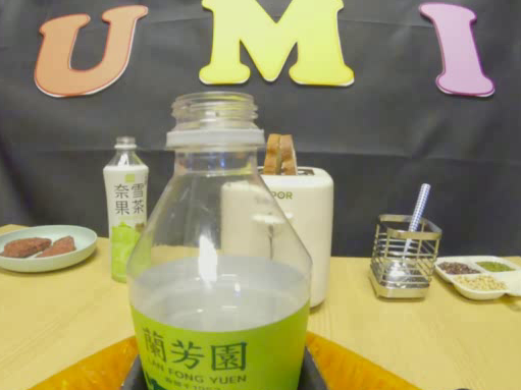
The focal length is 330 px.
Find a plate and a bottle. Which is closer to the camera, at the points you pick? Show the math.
Plate: at (33, 264), depth ≈ 42.0 cm
Bottle: at (218, 272), depth ≈ 9.3 cm
Comparison: 9.3 < 42.0
Closer to the camera: bottle
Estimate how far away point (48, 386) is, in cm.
8.5
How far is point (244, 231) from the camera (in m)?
0.098
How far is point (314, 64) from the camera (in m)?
0.597
